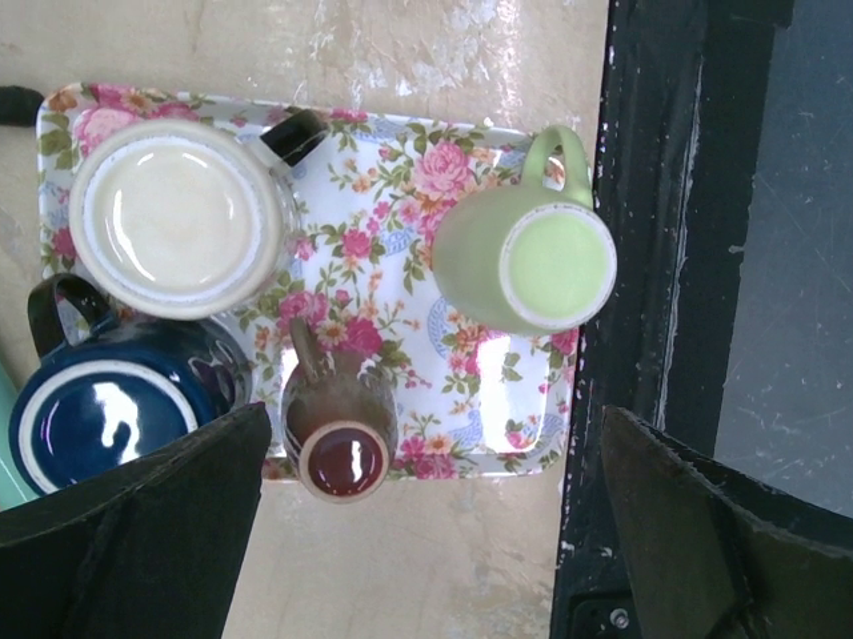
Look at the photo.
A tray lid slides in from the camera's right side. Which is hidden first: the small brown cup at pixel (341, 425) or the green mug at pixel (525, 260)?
the green mug

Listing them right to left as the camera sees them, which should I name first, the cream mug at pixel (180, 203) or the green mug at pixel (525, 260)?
the green mug

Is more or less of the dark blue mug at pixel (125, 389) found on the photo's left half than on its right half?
more

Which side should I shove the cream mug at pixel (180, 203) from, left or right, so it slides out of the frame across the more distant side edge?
left

